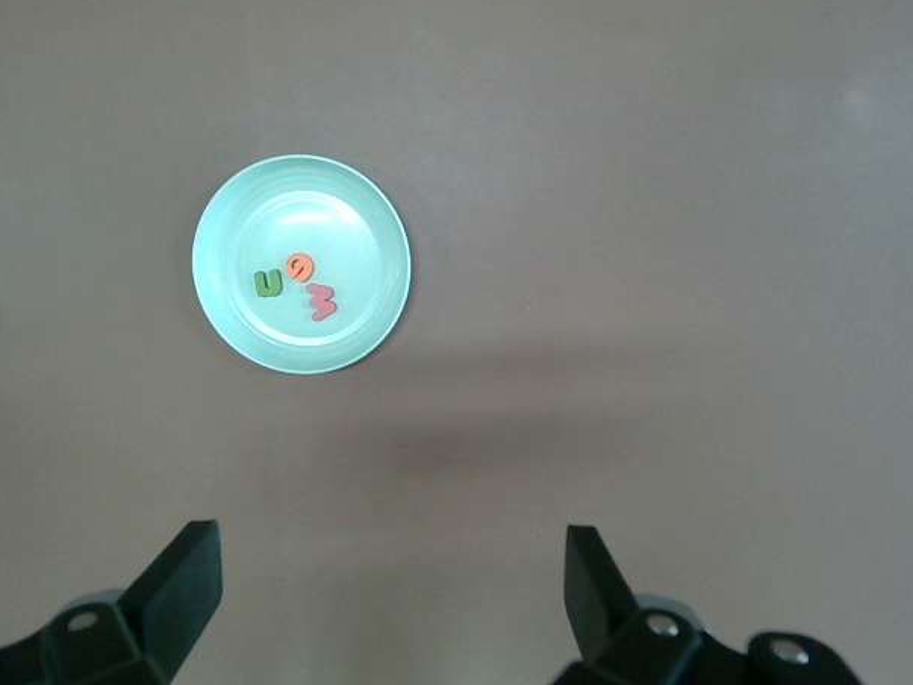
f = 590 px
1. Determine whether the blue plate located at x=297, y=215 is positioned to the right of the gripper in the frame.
No
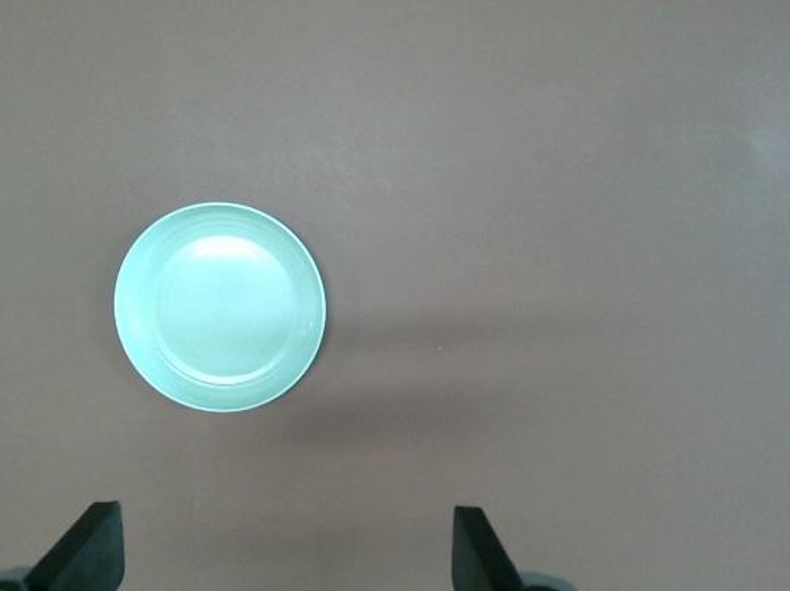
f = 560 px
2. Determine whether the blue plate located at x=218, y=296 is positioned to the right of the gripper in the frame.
No
